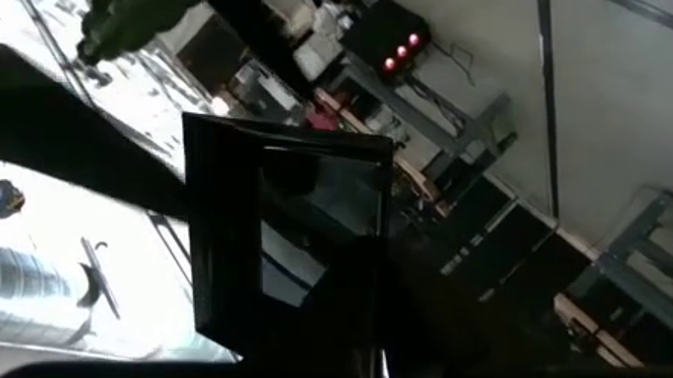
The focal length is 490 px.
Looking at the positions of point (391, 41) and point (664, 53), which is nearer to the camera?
point (664, 53)

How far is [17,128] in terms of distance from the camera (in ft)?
0.33

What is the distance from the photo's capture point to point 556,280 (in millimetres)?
4120

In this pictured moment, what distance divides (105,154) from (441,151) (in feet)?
11.39

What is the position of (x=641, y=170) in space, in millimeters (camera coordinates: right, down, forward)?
(1664, -101, 2647)

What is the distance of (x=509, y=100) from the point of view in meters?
3.25

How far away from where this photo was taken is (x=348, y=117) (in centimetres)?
383.1

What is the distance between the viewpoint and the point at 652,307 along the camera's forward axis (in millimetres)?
2455

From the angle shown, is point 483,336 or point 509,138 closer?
point 483,336

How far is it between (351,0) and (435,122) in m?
1.24

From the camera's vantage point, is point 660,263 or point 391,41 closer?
point 660,263

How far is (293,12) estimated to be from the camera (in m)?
4.16

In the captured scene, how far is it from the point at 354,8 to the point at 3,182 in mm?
2762

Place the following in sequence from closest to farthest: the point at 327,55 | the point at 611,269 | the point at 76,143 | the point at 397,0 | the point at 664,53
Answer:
1. the point at 76,143
2. the point at 664,53
3. the point at 611,269
4. the point at 397,0
5. the point at 327,55

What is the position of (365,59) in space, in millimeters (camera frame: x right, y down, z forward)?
(210, -937, 3545)

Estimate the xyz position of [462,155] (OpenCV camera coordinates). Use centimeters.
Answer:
(90.1, -24.1, 350.2)

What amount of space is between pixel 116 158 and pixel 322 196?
49 millimetres

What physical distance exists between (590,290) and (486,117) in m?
1.31

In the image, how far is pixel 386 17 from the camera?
3.58m

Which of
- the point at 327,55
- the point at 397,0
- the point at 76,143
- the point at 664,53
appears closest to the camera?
the point at 76,143

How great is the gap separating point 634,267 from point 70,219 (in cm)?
348.1

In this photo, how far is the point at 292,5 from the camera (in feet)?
13.72

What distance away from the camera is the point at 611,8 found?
186.8 centimetres
